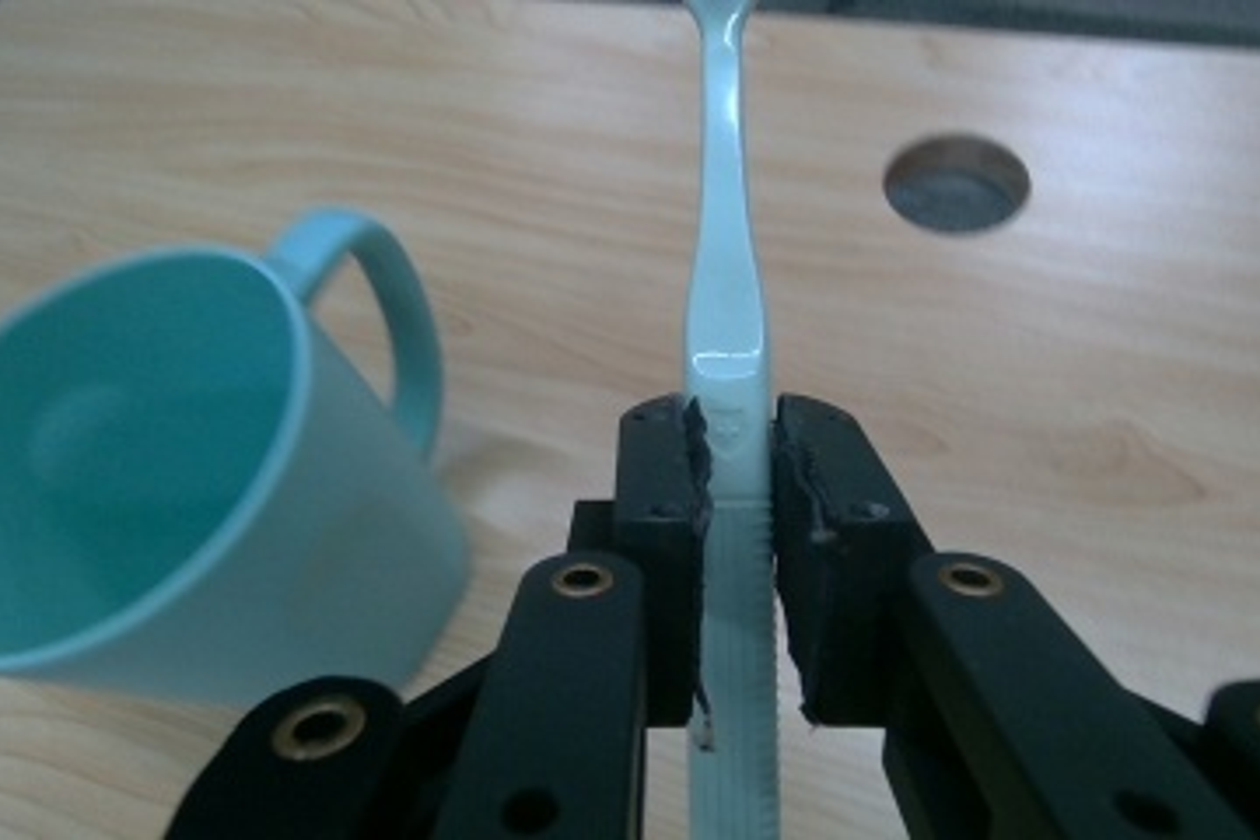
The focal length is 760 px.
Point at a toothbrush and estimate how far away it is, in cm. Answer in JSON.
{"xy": [736, 750], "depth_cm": 9.2}
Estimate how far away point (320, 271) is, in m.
0.161
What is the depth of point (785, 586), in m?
0.089
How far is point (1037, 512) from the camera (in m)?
0.208
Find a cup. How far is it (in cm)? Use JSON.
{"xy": [271, 586], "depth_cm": 13.9}
